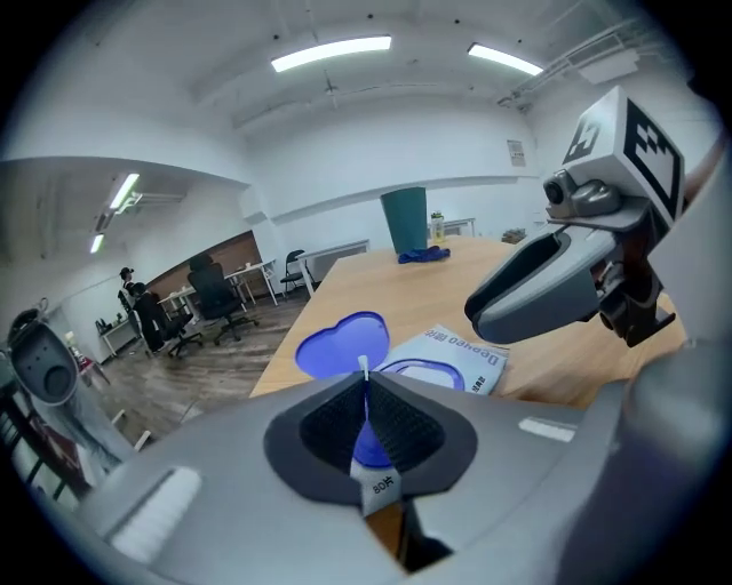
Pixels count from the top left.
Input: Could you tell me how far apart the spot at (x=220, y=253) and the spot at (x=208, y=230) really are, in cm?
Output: About 54.2 centimeters.
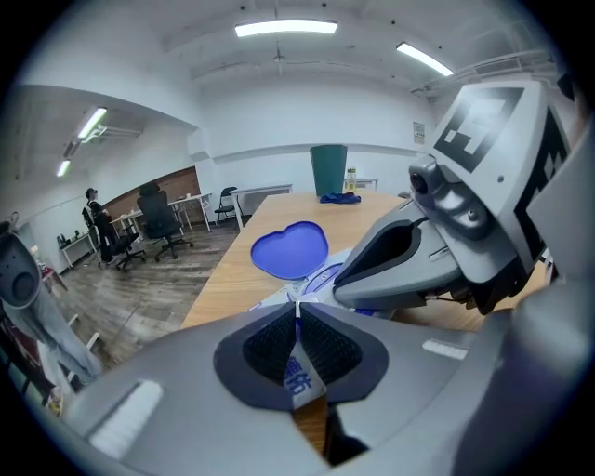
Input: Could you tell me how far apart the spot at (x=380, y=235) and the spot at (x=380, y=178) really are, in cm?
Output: About 363.7 centimeters.
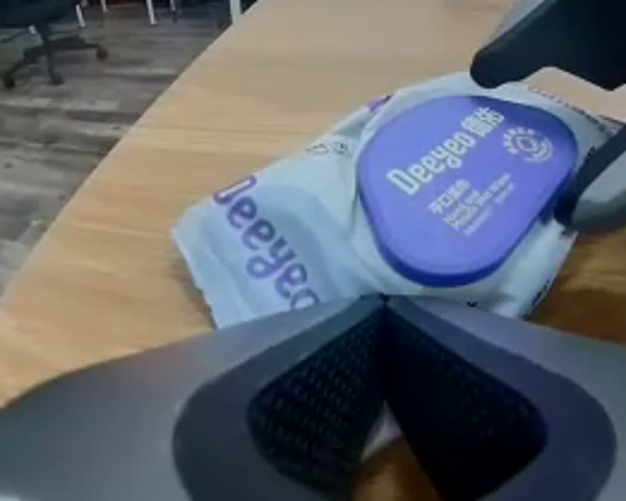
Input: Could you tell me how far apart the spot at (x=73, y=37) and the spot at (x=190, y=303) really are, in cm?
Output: About 317.6 centimeters.
